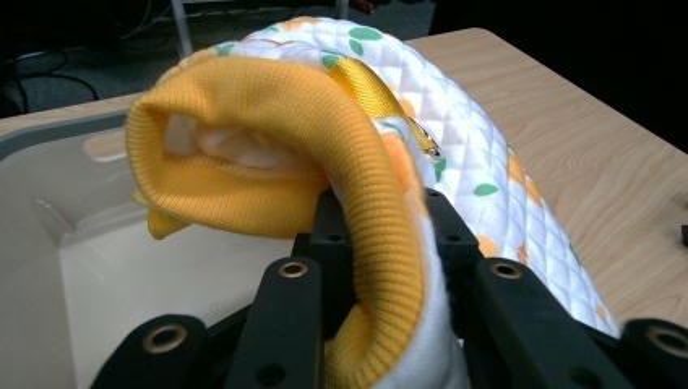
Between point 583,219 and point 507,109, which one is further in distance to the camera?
point 507,109

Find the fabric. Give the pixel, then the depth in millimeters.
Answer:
(390,284), 73 millimeters

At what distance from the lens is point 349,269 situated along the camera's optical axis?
0.261 feet

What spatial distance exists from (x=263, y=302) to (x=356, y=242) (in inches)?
1.03

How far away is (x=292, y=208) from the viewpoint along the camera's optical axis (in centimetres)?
11.2

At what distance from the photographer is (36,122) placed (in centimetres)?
34.3

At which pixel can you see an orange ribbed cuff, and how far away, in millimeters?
(284, 153), 110 millimeters

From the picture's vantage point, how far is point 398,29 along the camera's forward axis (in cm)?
196.8

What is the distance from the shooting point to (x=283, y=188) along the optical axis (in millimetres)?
113

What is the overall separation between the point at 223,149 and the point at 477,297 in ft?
0.282

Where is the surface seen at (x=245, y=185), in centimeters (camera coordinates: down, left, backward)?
(-0.3, 3.2, -11.5)

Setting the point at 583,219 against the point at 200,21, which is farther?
the point at 200,21

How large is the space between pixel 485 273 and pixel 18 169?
0.927ft

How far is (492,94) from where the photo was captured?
0.486 meters

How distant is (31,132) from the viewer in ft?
0.724

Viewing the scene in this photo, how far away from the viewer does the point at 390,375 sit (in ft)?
0.218

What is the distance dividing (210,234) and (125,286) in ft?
0.227

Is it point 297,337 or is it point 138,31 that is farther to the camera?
point 138,31

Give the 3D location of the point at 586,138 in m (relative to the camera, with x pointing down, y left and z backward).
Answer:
(-0.072, -0.310, -0.447)
